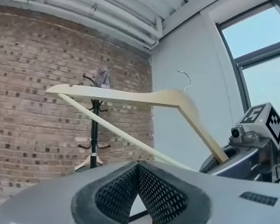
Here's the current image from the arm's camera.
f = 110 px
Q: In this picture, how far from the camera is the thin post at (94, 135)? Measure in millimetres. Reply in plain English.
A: The thin post at (94, 135) has a depth from the camera of 902 mm.
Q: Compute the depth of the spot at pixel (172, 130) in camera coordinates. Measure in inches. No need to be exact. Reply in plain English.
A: In this image, the depth of the spot at pixel (172, 130) is roughly 59 in.
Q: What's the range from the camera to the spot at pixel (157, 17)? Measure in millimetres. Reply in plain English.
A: The z-distance from the camera to the spot at pixel (157, 17) is 1508 mm.
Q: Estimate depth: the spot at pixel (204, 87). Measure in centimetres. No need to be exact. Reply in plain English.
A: Relative to the camera, the spot at pixel (204, 87) sits at a depth of 120 cm.
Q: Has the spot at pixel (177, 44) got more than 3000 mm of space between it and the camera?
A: No.
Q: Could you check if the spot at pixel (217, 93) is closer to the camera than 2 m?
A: Yes.
